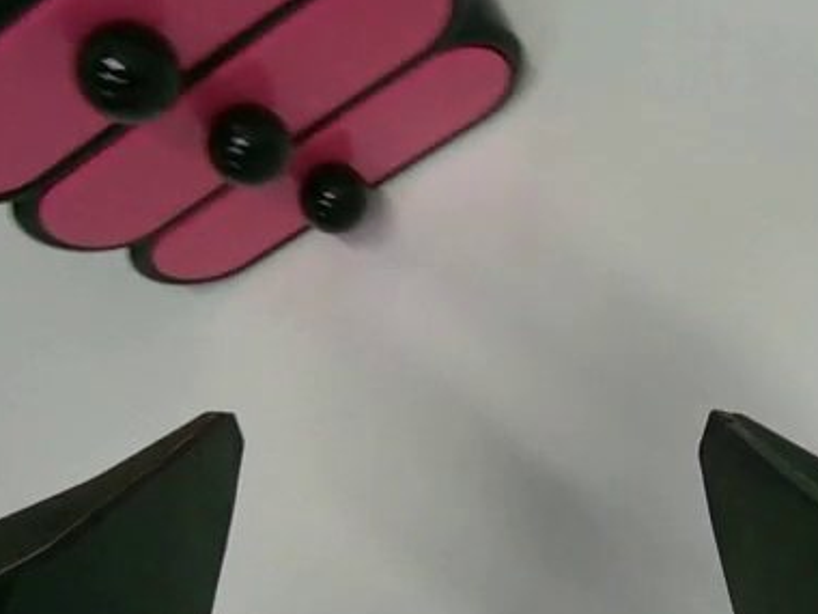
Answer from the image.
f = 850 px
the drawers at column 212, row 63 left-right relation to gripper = left
